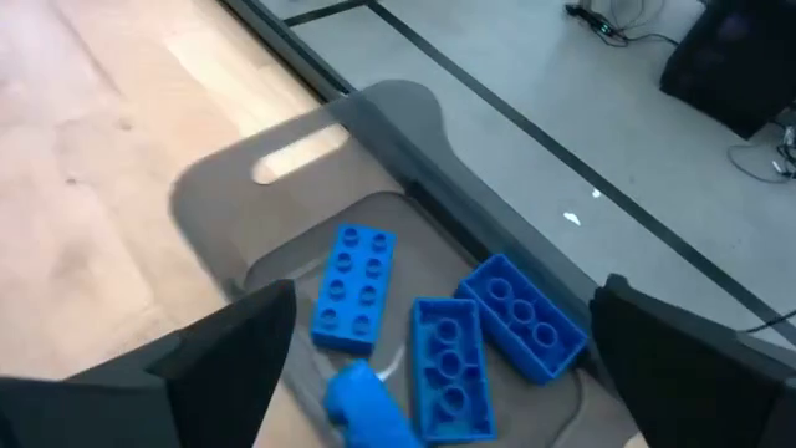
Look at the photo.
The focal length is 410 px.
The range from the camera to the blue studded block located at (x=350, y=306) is 7.6 in.
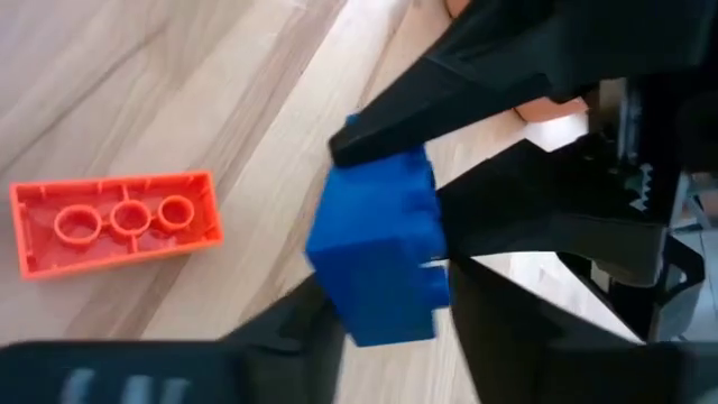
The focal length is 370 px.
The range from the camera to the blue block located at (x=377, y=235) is 2.7 in.
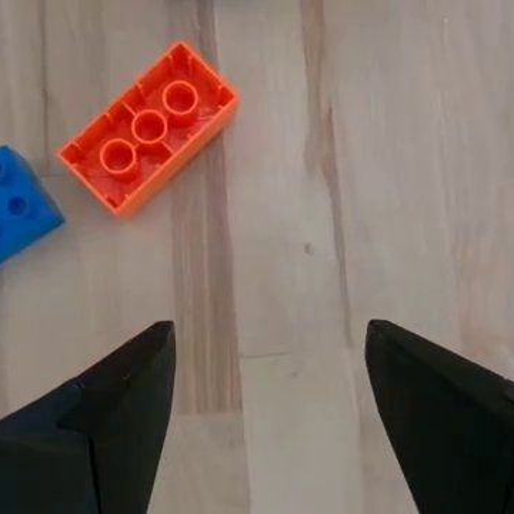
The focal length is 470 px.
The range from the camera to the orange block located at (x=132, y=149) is 6.8 in.
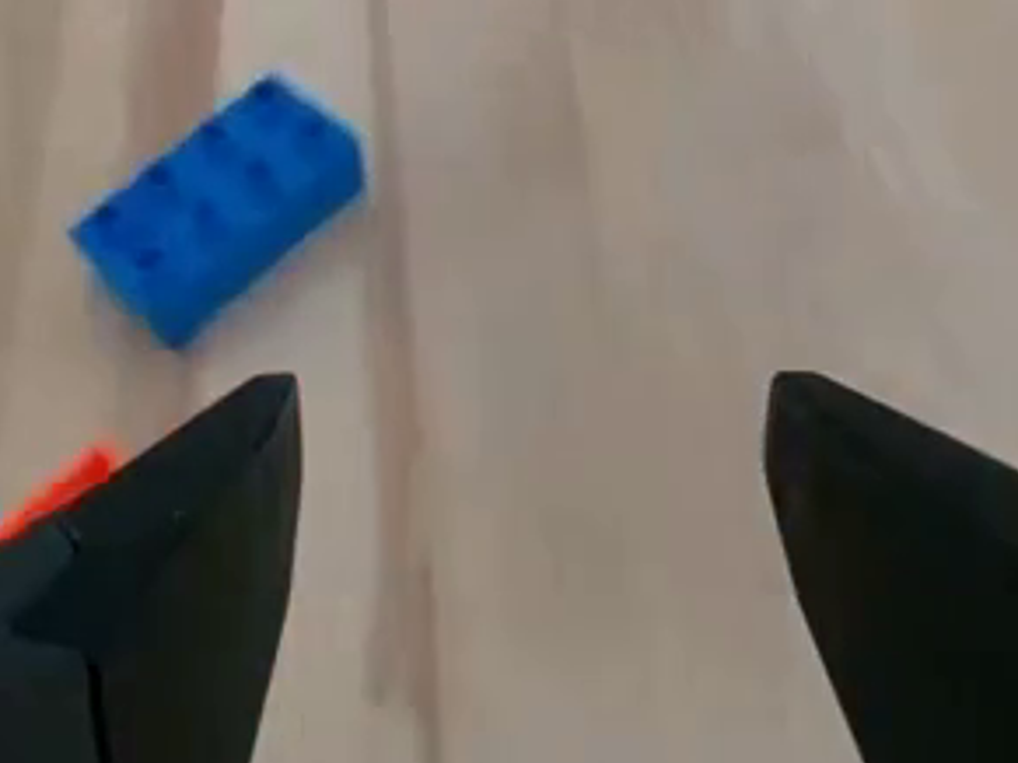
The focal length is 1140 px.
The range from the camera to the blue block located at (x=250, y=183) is 10.3 in.
